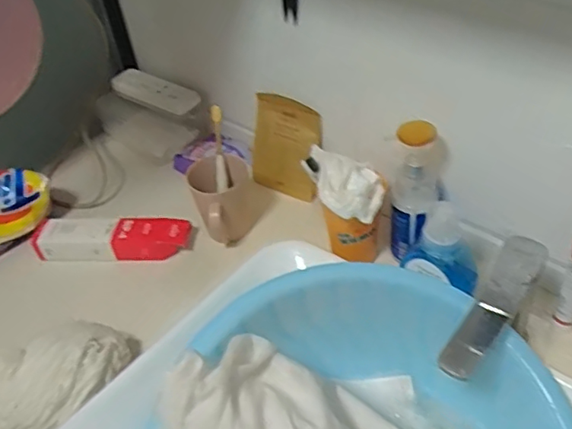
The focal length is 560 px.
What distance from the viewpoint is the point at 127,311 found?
0.81m

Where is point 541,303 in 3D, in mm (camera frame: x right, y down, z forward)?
(308, 108, 661)

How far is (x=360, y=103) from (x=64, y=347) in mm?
453

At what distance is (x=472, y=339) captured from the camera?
1.701 feet

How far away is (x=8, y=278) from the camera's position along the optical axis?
81.4 centimetres

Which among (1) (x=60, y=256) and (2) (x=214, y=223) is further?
(1) (x=60, y=256)

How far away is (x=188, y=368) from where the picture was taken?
45.8 centimetres

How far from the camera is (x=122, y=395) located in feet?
1.97

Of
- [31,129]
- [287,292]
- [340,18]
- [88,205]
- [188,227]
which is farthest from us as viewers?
[31,129]

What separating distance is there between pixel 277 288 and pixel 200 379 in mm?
123

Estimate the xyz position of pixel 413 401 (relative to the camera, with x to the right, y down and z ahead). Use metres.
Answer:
(0.139, 0.203, 0.608)

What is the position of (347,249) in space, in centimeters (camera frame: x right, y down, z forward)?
(8.0, 4.5, 72.7)

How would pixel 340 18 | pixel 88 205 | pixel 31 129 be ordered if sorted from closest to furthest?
1. pixel 340 18
2. pixel 88 205
3. pixel 31 129

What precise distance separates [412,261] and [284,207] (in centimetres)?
26.1

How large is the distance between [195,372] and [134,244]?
36.3 cm

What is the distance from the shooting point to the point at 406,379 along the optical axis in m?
0.62

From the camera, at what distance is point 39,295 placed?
812mm

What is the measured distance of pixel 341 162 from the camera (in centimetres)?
67.7

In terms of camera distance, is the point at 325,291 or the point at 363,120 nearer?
the point at 325,291

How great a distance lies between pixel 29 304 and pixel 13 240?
0.09m

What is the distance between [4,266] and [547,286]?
28.64 inches

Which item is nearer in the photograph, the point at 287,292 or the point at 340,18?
the point at 287,292

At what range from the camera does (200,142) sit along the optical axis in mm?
962
